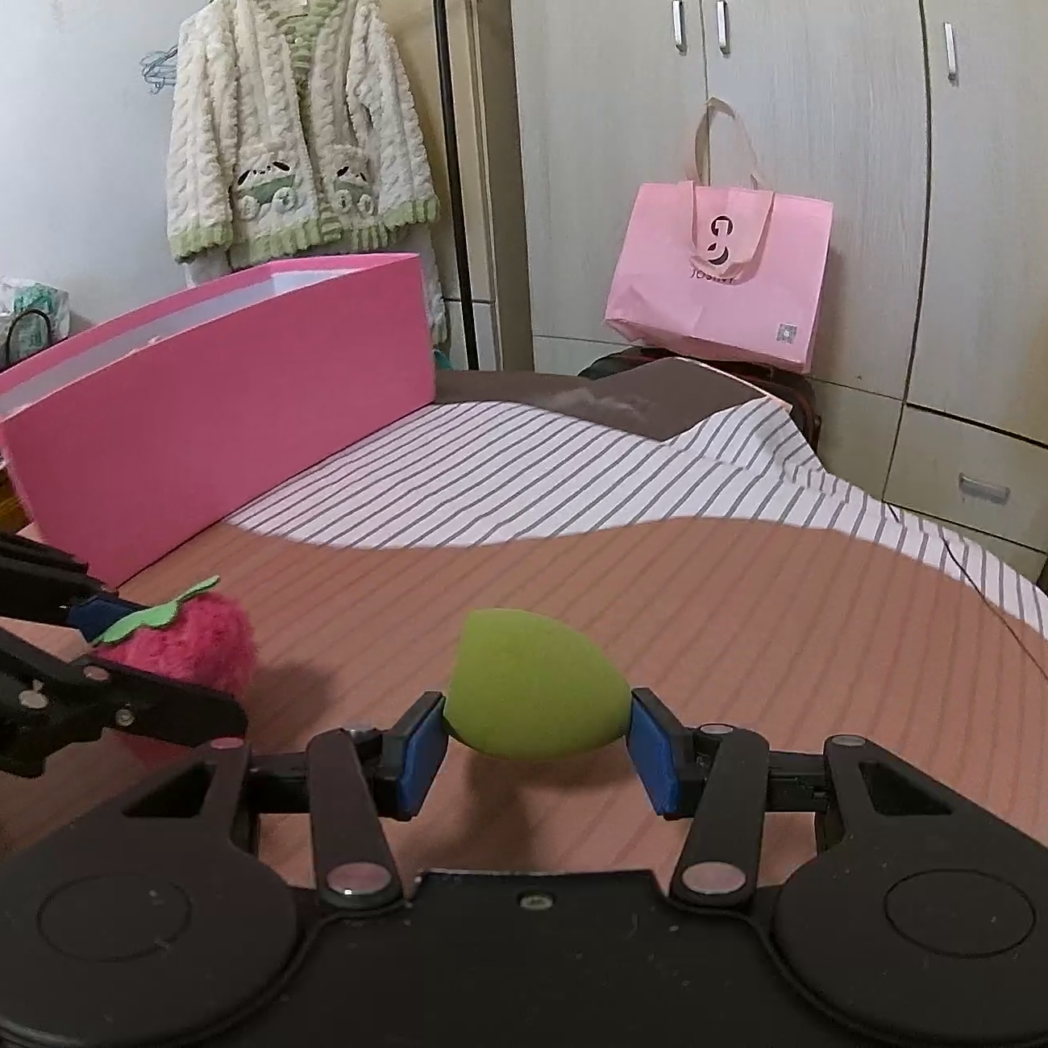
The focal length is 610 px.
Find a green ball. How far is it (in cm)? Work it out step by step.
Pixel: (533, 689)
Opposite edges: (526, 758), (558, 622)
Size in the image = √((558 − 526)² + (758 − 622)²) = 140 px
Physical size ≈ 3.3 cm
Depth = focal length × physical size ÷ size in the image = 610 × 3.3 ÷ 140 = 14.4 cm
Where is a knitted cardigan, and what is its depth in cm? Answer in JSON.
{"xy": [295, 147], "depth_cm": 84.3}
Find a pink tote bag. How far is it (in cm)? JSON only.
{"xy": [721, 271], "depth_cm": 73.7}
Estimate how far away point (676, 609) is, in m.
0.23
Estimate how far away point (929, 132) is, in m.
0.54
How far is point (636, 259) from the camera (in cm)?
80.1
